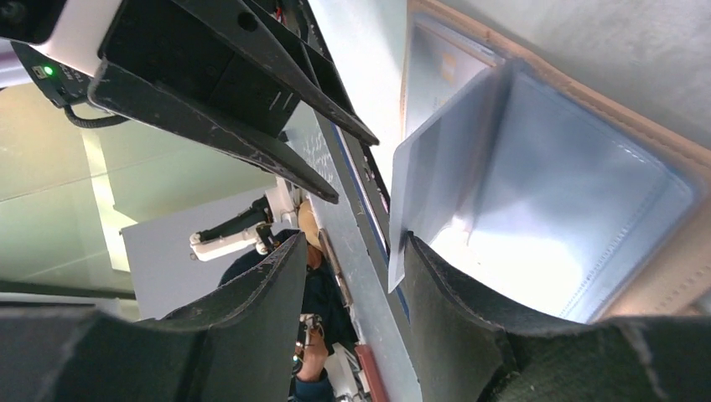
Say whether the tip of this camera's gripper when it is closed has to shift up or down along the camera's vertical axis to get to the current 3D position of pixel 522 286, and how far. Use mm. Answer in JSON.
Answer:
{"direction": "down", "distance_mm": 21}

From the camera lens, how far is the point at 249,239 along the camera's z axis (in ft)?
3.661

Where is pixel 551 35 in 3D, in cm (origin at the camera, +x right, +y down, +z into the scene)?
(6.2, -5.3, 11.5)

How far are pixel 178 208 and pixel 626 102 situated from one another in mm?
2208

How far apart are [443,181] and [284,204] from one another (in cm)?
98.9

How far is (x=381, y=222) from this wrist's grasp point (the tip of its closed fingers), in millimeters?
208

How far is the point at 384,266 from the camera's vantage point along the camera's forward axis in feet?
1.271

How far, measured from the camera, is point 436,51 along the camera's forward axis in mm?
175

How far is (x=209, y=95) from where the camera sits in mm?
195

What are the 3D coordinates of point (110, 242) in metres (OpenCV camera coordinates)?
(-1.439, 0.239, 2.075)

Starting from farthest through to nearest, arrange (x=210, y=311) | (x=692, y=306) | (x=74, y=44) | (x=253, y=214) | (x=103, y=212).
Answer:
(x=103, y=212) → (x=253, y=214) → (x=74, y=44) → (x=692, y=306) → (x=210, y=311)

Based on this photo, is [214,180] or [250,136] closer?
[250,136]

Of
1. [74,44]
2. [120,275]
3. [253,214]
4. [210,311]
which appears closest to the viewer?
[210,311]

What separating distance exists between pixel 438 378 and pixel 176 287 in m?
2.111

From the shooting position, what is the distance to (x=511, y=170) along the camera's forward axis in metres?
0.140

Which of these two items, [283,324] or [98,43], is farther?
[98,43]

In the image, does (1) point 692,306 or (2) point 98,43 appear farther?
(2) point 98,43

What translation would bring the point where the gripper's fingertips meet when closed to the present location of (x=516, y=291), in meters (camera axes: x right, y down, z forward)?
(0.074, 0.025, 0.017)

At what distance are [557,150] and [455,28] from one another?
2.96 inches

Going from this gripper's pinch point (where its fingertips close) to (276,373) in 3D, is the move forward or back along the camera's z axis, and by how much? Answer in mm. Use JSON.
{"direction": "back", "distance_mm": 58}

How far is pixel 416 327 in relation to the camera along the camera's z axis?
11.8 cm

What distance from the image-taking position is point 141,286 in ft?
6.286

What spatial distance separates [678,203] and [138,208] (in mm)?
2219

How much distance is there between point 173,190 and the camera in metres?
1.880

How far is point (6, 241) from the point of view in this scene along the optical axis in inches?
71.02

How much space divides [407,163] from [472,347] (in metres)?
0.066

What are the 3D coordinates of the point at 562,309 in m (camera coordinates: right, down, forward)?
(0.080, 0.042, 0.140)
